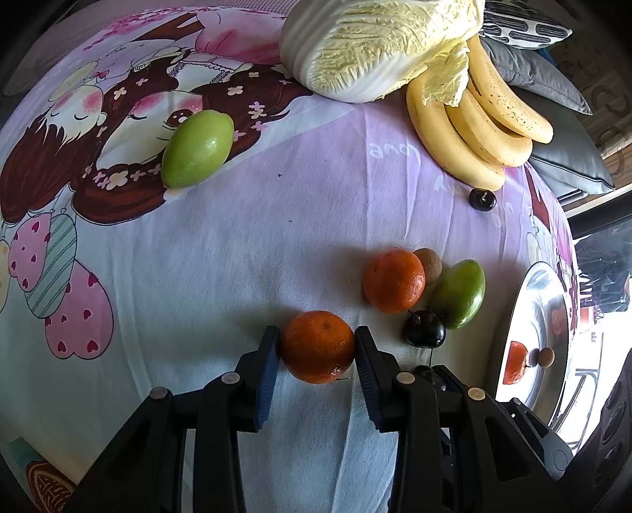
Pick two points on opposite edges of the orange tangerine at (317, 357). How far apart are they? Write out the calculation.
True size ≈ 3.5 cm
Edge pixels: (317, 310), (317, 384)
Apparent size = 384 − 310 = 74 px
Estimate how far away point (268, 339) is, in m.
0.104
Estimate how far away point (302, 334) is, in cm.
10.6
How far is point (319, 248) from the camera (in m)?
0.137
